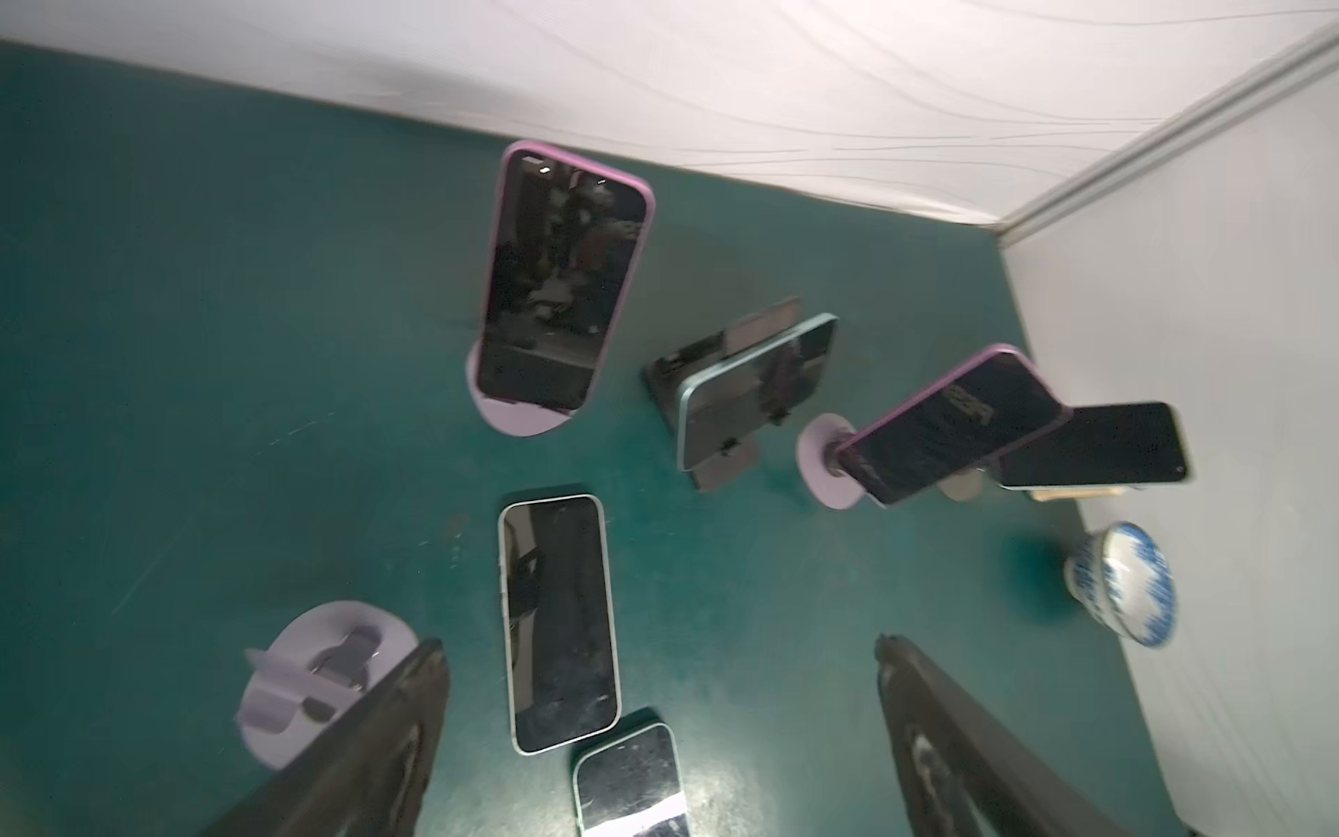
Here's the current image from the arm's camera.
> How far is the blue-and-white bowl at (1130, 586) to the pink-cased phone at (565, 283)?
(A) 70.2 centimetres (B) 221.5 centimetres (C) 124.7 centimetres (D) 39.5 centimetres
(A)
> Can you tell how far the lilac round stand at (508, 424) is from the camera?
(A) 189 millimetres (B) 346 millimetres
(B)
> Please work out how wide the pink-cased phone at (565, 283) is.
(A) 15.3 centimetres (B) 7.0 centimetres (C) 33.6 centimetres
(B)
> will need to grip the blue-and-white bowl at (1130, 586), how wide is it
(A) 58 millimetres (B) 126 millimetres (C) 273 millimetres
(B)
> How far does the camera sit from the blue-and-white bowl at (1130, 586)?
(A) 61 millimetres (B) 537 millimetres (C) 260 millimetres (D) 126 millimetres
(B)
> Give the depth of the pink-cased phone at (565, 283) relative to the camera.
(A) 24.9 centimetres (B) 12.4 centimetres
(A)
